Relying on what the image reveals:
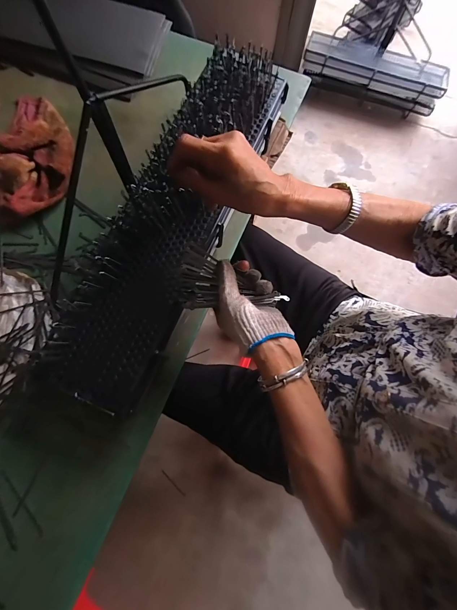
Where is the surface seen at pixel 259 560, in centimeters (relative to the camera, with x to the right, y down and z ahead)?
(9.9, 81.7, 89.0)

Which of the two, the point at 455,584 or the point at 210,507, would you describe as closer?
the point at 455,584

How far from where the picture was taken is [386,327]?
403mm

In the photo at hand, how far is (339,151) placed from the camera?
127.9 centimetres

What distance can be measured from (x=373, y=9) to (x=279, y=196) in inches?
66.08

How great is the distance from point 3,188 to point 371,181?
135.6 cm

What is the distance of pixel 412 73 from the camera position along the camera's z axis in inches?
48.06

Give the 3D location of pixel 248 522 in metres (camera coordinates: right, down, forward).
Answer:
(0.068, 0.718, 0.920)

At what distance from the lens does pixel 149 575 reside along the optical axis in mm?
860

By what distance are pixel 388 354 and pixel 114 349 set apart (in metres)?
0.341

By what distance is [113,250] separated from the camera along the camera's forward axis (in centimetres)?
39.1

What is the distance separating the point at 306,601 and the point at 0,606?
899 millimetres

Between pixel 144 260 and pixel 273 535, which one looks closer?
pixel 144 260

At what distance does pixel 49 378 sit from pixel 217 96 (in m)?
0.472

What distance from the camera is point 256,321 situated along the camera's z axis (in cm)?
31.6

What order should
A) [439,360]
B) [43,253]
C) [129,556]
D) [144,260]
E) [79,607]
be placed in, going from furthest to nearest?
1. [129,556]
2. [79,607]
3. [43,253]
4. [144,260]
5. [439,360]

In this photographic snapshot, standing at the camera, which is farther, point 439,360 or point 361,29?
point 361,29

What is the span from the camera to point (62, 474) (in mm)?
411

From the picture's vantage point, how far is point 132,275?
39.9cm

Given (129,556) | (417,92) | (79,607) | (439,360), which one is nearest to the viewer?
(439,360)

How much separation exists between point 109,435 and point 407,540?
38.7 centimetres

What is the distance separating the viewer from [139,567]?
85.8 cm

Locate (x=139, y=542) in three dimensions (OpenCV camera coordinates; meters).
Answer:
(-0.276, 0.739, 0.865)
